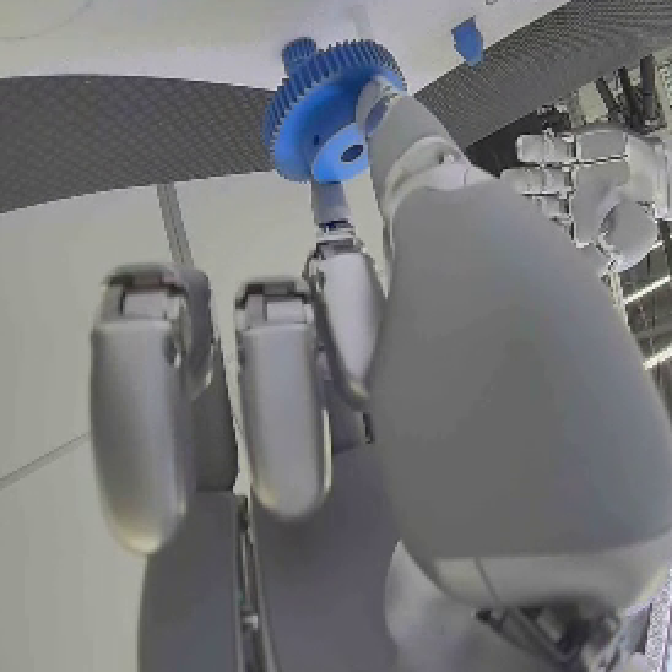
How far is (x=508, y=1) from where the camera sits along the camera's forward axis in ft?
0.511

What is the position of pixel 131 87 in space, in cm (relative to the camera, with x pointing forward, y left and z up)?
(14.9, 12.2, 10.0)

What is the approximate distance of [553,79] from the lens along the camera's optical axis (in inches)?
13.37

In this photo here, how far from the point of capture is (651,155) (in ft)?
0.509

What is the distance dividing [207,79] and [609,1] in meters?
0.347

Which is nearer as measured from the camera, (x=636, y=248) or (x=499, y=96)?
(x=636, y=248)

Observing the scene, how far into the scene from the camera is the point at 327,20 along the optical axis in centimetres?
14.8

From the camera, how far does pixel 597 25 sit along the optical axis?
0.203 meters

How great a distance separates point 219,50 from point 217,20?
0.068 feet

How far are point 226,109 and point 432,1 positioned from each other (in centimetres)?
15.4

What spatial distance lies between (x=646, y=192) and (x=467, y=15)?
0.180 metres

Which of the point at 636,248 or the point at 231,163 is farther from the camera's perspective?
the point at 231,163

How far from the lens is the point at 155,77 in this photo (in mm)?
152

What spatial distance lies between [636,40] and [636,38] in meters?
0.011

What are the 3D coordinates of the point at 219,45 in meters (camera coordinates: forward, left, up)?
(0.140, 0.067, 0.113)

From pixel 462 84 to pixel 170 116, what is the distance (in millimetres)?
288

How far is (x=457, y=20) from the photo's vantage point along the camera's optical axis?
0.173 meters

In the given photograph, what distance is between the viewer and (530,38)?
0.217 meters

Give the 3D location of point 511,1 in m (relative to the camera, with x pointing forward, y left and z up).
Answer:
(0.156, -0.115, 0.186)

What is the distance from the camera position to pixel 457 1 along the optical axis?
0.152 m

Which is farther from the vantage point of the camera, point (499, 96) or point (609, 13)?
point (499, 96)
